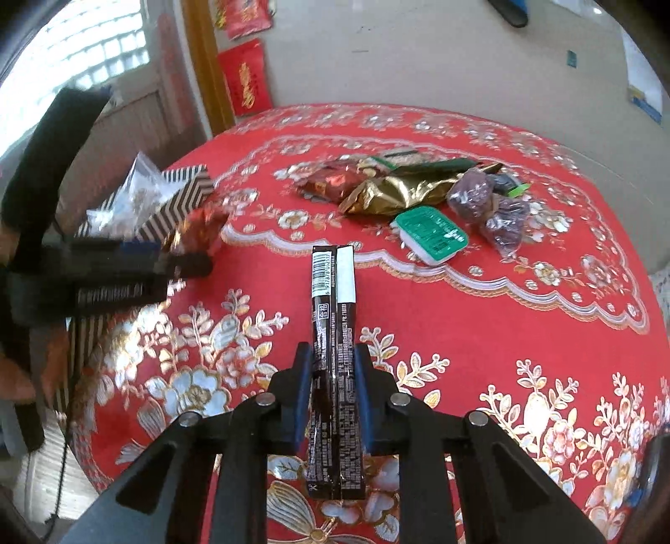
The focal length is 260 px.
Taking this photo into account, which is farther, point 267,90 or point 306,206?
point 267,90

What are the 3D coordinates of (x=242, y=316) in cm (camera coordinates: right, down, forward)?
(-6.1, 2.3, 16.8)

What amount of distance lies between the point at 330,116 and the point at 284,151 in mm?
209

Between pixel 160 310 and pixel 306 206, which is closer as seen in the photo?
pixel 160 310

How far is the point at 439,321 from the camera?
0.494 ft

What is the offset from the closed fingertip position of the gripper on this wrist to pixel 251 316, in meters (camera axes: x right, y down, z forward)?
(-0.056, -0.013, 0.038)

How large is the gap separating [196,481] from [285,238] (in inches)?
7.58

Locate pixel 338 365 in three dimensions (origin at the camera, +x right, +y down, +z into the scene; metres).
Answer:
(0.003, 0.038, 0.115)

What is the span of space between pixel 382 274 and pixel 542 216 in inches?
8.26

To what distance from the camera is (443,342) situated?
0.14 m

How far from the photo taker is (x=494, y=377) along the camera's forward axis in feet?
0.40

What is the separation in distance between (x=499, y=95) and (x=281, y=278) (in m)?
0.67

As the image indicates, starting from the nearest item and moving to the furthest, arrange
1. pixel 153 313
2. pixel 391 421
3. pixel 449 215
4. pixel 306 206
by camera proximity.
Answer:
pixel 391 421
pixel 153 313
pixel 449 215
pixel 306 206

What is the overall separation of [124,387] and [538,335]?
0.30 metres

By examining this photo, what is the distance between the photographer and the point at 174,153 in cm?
60.2

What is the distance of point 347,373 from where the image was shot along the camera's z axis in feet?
0.37

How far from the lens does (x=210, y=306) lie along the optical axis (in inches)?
6.94

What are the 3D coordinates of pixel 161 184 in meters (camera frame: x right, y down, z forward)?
(-0.222, -0.128, 0.265)

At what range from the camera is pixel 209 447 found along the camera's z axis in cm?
6.1

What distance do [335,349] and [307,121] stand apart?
51.3 centimetres

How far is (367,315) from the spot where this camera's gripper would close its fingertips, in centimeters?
4.0

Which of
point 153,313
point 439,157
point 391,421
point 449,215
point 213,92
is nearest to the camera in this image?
point 391,421

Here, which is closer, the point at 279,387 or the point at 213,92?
the point at 279,387

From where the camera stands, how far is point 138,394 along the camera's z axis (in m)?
0.13

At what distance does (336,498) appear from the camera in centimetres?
8.1

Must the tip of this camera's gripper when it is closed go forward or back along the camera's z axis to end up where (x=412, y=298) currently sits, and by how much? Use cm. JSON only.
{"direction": "forward", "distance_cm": 3.4}

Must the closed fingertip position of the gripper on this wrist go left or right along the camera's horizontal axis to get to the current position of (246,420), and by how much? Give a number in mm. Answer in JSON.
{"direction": "left", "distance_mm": 27}
